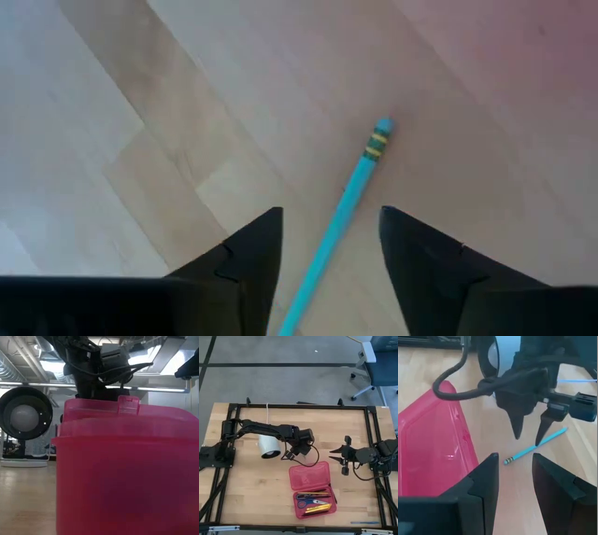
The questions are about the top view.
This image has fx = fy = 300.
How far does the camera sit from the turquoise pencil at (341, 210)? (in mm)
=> 150 millimeters.
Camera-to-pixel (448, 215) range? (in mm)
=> 140 millimeters.
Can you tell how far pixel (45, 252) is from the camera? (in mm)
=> 214 millimeters.
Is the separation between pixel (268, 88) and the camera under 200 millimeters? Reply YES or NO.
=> YES.
